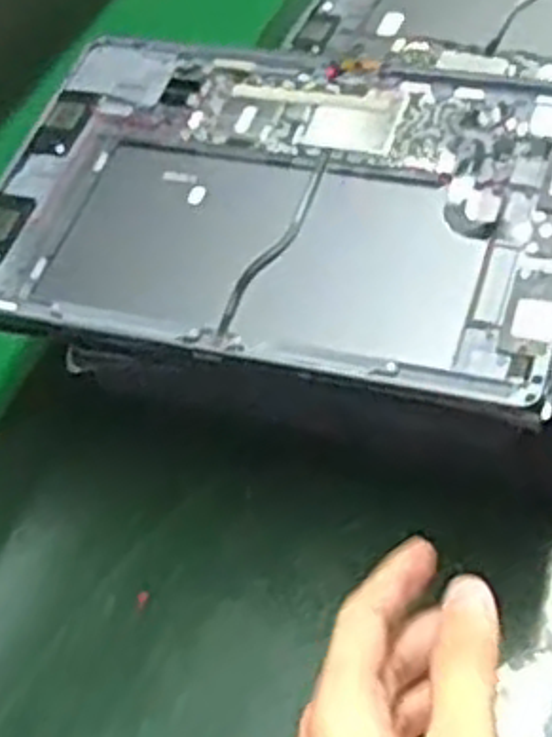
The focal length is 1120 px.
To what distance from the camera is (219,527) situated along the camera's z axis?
0.500 m

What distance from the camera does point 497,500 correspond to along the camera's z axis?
1.626 ft

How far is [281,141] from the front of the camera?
494 millimetres

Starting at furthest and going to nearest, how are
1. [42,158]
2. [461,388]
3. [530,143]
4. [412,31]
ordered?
[412,31]
[42,158]
[530,143]
[461,388]

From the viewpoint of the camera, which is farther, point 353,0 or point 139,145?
point 353,0

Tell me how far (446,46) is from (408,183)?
190mm

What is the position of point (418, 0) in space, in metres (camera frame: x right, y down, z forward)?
(0.086, -0.221, 0.659)

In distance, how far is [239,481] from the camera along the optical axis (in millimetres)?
511

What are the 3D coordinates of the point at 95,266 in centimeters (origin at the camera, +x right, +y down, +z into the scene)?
(-7.5, -4.3, 47.6)

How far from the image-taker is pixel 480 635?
35.3cm

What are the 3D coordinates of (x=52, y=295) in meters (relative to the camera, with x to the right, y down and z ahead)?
(-0.091, -0.030, 0.468)

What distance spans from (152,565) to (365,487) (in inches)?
3.90

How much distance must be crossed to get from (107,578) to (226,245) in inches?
5.88

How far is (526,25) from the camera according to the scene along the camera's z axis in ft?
2.061

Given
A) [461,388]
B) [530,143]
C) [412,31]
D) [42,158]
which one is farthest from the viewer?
[412,31]

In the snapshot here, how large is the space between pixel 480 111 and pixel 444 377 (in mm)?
141

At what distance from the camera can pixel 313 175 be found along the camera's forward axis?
0.482m

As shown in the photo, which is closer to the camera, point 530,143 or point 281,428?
point 530,143

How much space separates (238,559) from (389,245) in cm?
15.1

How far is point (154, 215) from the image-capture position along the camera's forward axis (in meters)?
0.486

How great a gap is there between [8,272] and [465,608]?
24.0 centimetres

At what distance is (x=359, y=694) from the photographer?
358 millimetres

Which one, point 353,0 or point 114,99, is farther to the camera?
point 353,0
